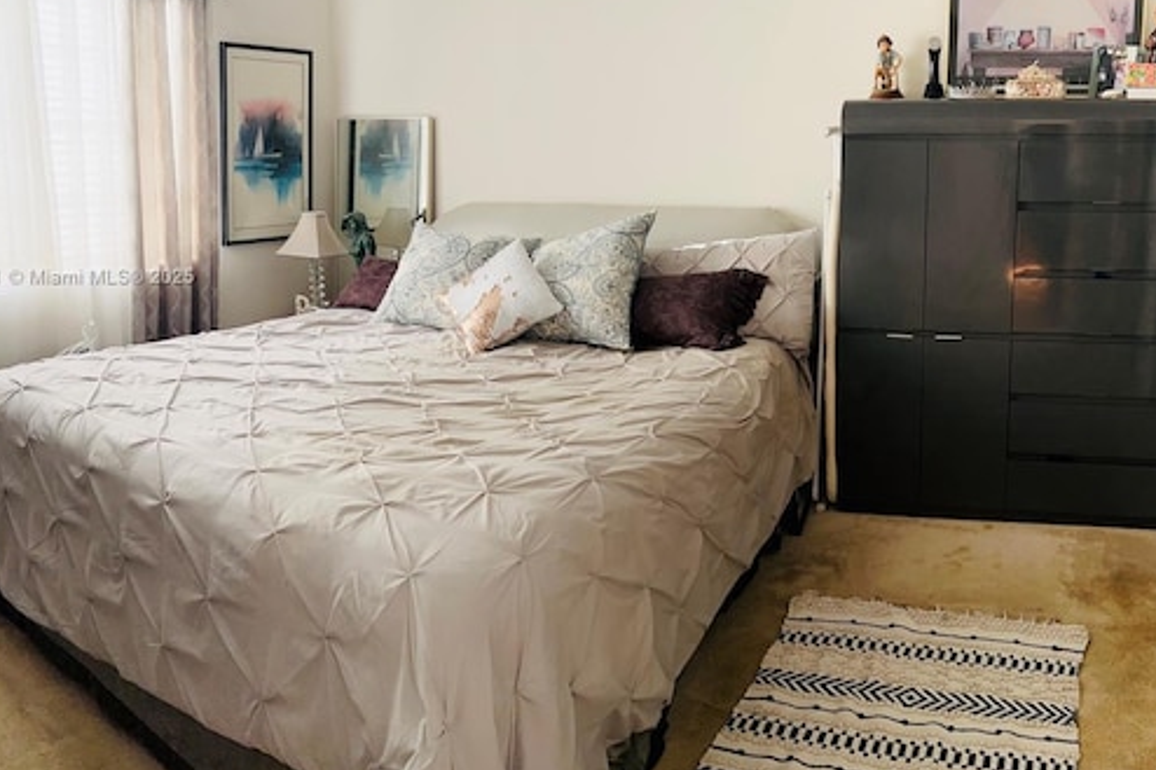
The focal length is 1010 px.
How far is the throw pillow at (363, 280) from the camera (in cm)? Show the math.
Edge pixels: (335, 305), (396, 262)
True size ≈ 31.5 cm
Apparent size = √((396 − 335)² + (305 − 262)²) = 75 px
Distance = focal length × true size ÷ apparent size = 1010 × 31.5 ÷ 75 = 424.2 cm
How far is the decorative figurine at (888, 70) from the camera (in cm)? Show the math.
Edge pixels: (886, 33), (886, 99)
True size ≈ 24.1 cm
Apparent size = 99 − 33 = 66 px
Distance = focal length × true size ÷ apparent size = 1010 × 24.1 ÷ 66 = 368.8 cm
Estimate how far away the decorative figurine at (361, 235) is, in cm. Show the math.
Edge pixels: (350, 212), (369, 259)
True size ≈ 24.7 cm
Apparent size = √((369 − 350)² + (259 − 212)²) = 51 px
Distance = focal length × true size ÷ apparent size = 1010 × 24.7 ÷ 51 = 489.2 cm
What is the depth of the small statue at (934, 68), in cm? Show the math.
Edge pixels: (933, 36), (933, 99)
True size ≈ 23.3 cm
Apparent size = 99 − 36 = 63 px
Distance = focal length × true size ÷ apparent size = 1010 × 23.3 ÷ 63 = 373.5 cm
